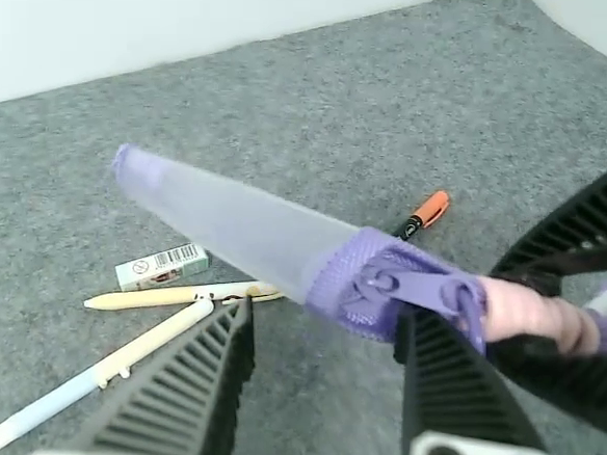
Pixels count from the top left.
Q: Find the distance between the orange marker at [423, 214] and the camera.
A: Approximately 37.6 centimetres
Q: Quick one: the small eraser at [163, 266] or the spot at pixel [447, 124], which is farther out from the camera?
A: The spot at pixel [447, 124]
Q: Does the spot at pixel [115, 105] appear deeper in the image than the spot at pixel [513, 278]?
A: Yes
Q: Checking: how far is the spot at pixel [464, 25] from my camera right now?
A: Approximately 58.8 centimetres
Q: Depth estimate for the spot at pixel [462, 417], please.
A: Approximately 8.5 centimetres
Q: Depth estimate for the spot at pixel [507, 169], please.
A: Approximately 43.7 centimetres
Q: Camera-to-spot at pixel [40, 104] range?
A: Approximately 40.8 centimetres
